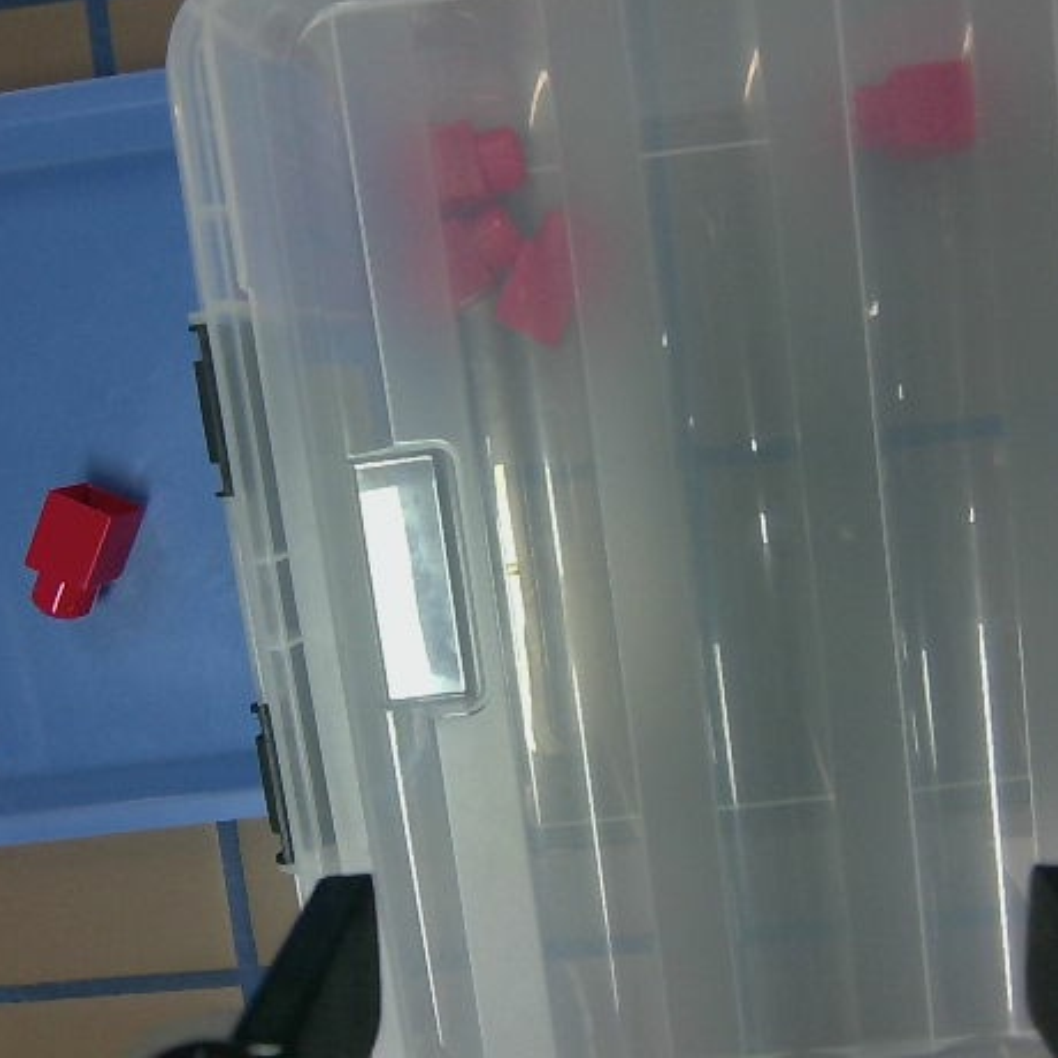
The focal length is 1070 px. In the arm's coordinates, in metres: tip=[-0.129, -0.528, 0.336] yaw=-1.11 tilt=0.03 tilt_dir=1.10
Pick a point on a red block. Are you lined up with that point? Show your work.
Red block: pixel (83, 539)
Going straight down, the gripper lands at: (660, 572)
Error right in the image ≈ -0.253 m
Error up in the image ≈ 0.023 m
Image right, in the arm's axes = (cos(yaw), sin(yaw)) = (cos(-1.11), sin(-1.11)) = (0.445, -0.896)
Image up, in the arm's axes = (-sin(yaw), cos(yaw)) = (0.896, 0.445)
Move = error right * image right + error up * image up = -0.253 * (0.445, -0.896) + 0.023 * (0.896, 0.445) = (-0.092, 0.237) m
New position = tip + move = (-0.129, -0.528) + (-0.092, 0.237) = (-0.221, -0.291) m
Length of the move = sqrt((-0.092)^2 + 0.237^2) = 0.254 m
Lined up (within 0.02 m)? 0.254 >= 0.02, so no
